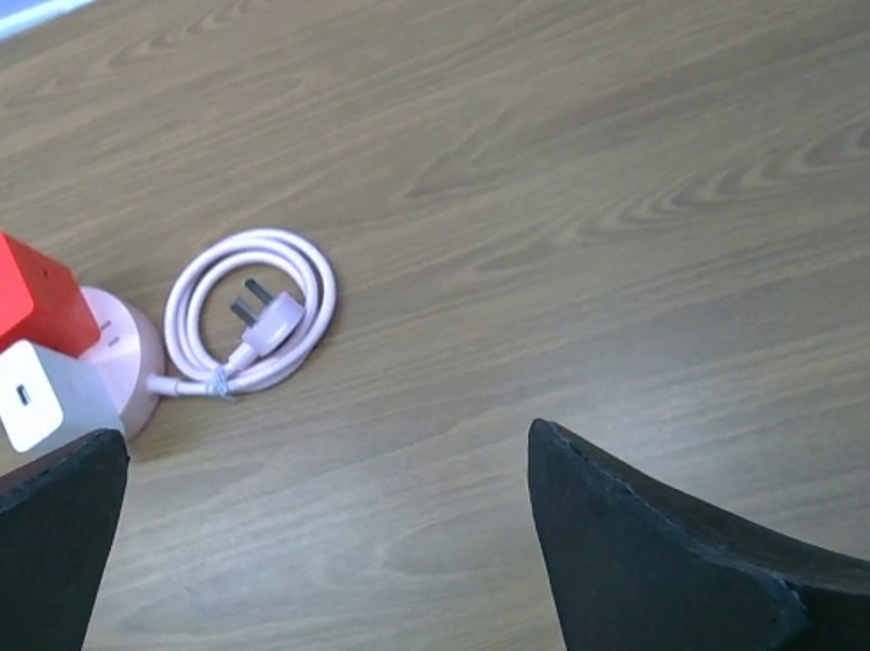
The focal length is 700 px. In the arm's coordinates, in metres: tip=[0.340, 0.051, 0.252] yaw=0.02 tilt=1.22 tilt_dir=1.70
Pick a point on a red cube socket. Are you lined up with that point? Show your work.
Red cube socket: pixel (2, 294)
Going straight down, the gripper lands at: (465, 526)
Offset right in the picture ~ -0.222 m
Offset up in the picture ~ 0.118 m
Picture right, in the arm's axes = (cos(yaw), sin(yaw)) = (cos(0.02), sin(0.02)) = (1.000, 0.020)
Picture up, in the arm's axes = (-sin(yaw), cos(yaw)) = (-0.020, 1.000)
Move = offset right * picture right + offset up * picture up = -0.222 * (1.000, 0.020) + 0.118 * (-0.020, 1.000) = (-0.224, 0.114) m
New position = tip + move = (0.340, 0.051) + (-0.224, 0.114) = (0.116, 0.165) m
Distance to move = sqrt((-0.224)**2 + 0.114**2) = 0.251 m
Lined up (within 0.02 m)? 0.251 >= 0.02, so no
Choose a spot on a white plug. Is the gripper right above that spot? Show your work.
White plug: pixel (50, 396)
Going straight down, the gripper lands at: (465, 526)
Offset right in the picture ~ -0.189 m
Offset up in the picture ~ 0.062 m
Picture right, in the arm's axes = (cos(yaw), sin(yaw)) = (cos(0.02), sin(0.02)) = (1.000, 0.020)
Picture up, in the arm's axes = (-sin(yaw), cos(yaw)) = (-0.020, 1.000)
Move = offset right * picture right + offset up * picture up = -0.189 * (1.000, 0.020) + 0.062 * (-0.020, 1.000) = (-0.190, 0.058) m
New position = tip + move = (0.340, 0.051) + (-0.190, 0.058) = (0.150, 0.109) m
Distance to move = sqrt((-0.190)**2 + 0.058**2) = 0.199 m
Lined up (within 0.02 m)? 0.199 >= 0.02, so no
